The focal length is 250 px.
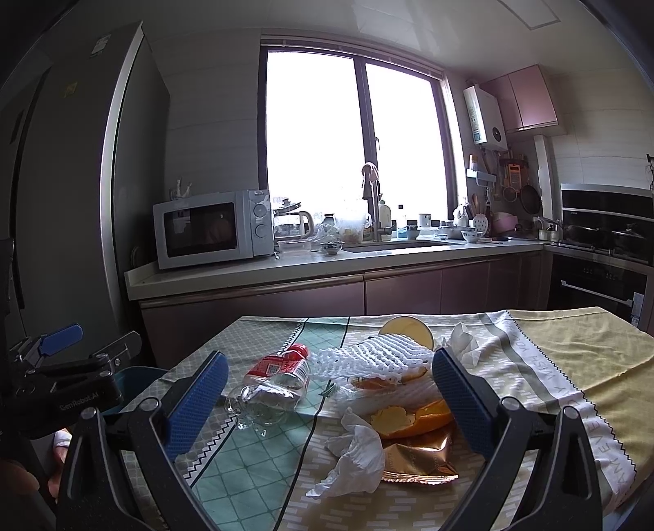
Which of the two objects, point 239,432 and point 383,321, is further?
point 383,321

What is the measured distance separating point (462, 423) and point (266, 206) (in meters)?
0.903

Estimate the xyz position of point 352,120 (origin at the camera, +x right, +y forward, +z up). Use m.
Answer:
(0.151, 1.362, 1.044)

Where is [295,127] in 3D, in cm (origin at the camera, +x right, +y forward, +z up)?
(-20.0, 127.5, 92.8)

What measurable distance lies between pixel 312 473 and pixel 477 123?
7.312 feet

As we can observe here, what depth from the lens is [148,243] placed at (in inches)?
31.40

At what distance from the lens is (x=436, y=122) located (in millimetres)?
1553

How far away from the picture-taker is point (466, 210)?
5.176 ft

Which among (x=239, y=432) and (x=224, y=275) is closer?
(x=239, y=432)

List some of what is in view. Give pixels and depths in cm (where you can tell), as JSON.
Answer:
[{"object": "gold foil wrapper", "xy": [416, 461], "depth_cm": 16.1}, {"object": "white foam fruit net", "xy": [374, 358]}, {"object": "tipped paper cup", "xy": [406, 330], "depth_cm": 28.8}, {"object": "oven", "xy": [601, 266]}, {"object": "empty clear plastic bottle", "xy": [274, 384]}]

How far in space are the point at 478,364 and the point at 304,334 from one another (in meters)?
0.303

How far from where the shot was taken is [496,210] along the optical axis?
1.649 meters

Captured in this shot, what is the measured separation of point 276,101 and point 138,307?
4.405 feet

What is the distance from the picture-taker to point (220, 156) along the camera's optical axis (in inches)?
42.32

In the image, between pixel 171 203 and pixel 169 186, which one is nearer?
pixel 171 203

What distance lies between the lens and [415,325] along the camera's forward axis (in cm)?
28.7

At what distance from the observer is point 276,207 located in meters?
1.202

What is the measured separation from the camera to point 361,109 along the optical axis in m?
1.347
